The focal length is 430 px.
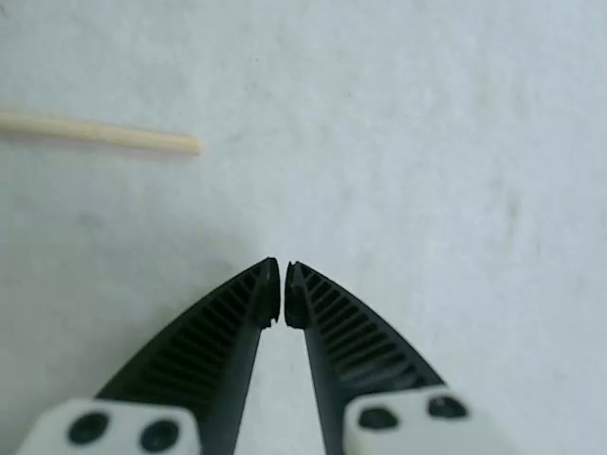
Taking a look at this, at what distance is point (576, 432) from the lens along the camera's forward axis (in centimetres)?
26.6

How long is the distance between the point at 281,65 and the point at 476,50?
104 millimetres

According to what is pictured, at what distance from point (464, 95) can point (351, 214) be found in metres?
0.09

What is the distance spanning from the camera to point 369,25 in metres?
0.20

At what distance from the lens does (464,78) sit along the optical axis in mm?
216

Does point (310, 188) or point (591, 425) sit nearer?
point (310, 188)

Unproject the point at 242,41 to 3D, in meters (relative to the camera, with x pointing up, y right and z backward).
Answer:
(0.074, -0.023, -0.177)

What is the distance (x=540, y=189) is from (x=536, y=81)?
0.192 feet

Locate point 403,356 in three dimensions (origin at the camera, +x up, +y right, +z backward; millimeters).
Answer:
(-29, 23, -93)

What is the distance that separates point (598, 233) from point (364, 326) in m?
0.23

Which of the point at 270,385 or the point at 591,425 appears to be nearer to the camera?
the point at 270,385

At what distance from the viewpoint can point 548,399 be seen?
0.26 meters

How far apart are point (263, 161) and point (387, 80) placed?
0.237 ft

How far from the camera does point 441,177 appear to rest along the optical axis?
21.7 centimetres

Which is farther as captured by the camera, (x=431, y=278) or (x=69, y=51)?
(x=431, y=278)

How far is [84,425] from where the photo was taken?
71mm

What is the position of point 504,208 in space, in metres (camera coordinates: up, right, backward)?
(0.007, 0.111, -0.233)

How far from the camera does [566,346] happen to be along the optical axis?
258 millimetres

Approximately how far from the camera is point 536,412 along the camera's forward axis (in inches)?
9.98

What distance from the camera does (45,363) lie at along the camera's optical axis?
159 mm

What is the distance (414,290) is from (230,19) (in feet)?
0.49
